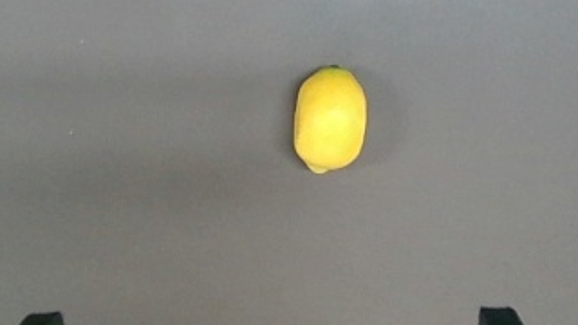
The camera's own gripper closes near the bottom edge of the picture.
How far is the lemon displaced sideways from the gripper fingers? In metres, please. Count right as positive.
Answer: +0.026
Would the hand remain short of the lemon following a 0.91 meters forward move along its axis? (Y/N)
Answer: N
